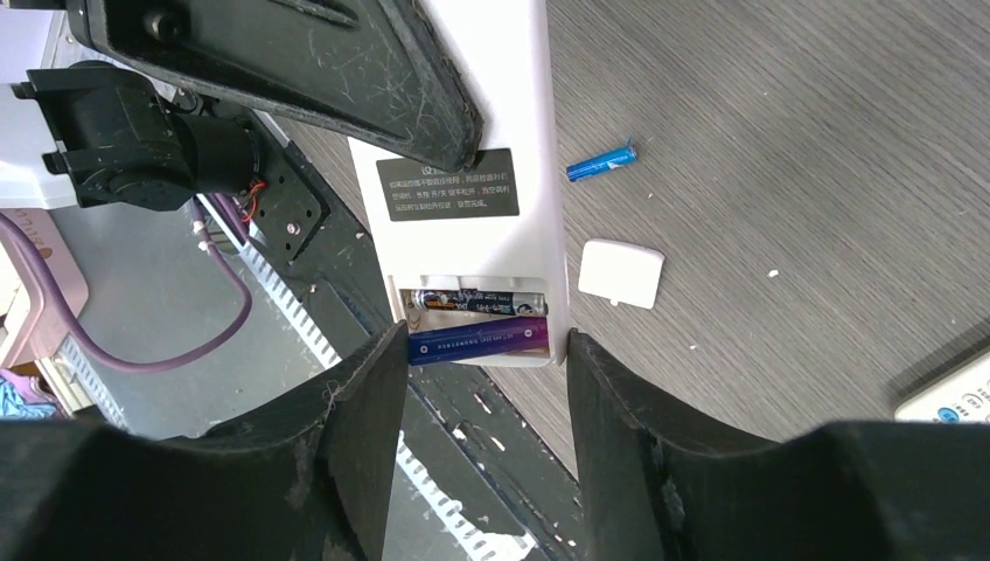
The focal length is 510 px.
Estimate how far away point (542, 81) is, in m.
0.111
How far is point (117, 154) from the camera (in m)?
0.312
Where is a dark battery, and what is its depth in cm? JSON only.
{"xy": [524, 304], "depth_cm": 14.1}
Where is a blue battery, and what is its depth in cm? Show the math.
Position in the image: (613, 160)
Edge pixels: (569, 176), (636, 151)
Apparent span = √((636 - 569)² + (176 - 151)²) = 72 px
Real span ≈ 4.2 cm
Depth = focal length · real span / apparent span = 510 · 4.2 / 72 = 29.8 cm
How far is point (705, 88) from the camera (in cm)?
27.7
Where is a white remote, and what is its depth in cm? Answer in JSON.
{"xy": [954, 400], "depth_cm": 23.4}
